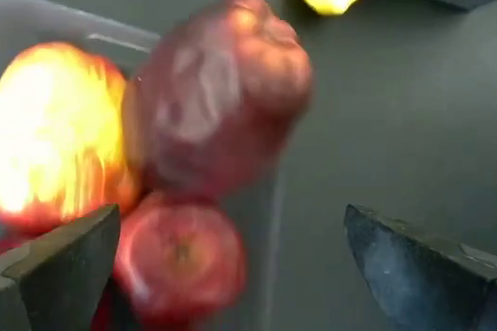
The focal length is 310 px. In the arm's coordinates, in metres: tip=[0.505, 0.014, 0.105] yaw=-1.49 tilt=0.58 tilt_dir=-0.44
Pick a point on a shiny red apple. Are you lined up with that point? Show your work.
Shiny red apple: at (179, 267)
Where the gripper would land: (212, 215)
Offset right in the image ≈ -0.015 m
Offset up in the image ≈ -0.021 m
Image right, in the arm's axes = (cos(yaw), sin(yaw)) = (cos(-1.49), sin(-1.49)) = (0.081, -0.997)
Image up, in the arm's axes = (-sin(yaw), cos(yaw)) = (0.997, 0.081)
Move = offset right × image right + offset up × image up = -0.015 × (0.081, -0.997) + (-0.021) × (0.997, 0.081) = (-0.022, 0.013) m
Target = tip + move = (0.505, 0.014) + (-0.022, 0.013) = (0.483, 0.027) m
Length of the move = √((-0.022)² + 0.013²) = 0.026 m
Lined up (within 0.02 m)? 0.026 ≥ 0.02, so no
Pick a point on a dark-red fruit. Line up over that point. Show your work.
Dark-red fruit: at (217, 93)
Where the gripper would land: (212, 215)
Offset right in the image ≈ -0.015 m
Offset up in the image ≈ 0.034 m
Image right, in the arm's axes = (cos(yaw), sin(yaw)) = (cos(-1.49), sin(-1.49)) = (0.081, -0.997)
Image up, in the arm's axes = (-sin(yaw), cos(yaw)) = (0.997, 0.081)
Move = offset right × image right + offset up × image up = -0.015 × (0.081, -0.997) + 0.034 × (0.997, 0.081) = (0.033, 0.018) m
Target = tip + move = (0.505, 0.014) + (0.033, 0.018) = (0.538, 0.032) m
Length of the move = √(0.033² + 0.018²) = 0.038 m
Already lined up (within 0.02 m)? 0.038 ≥ 0.02, so no
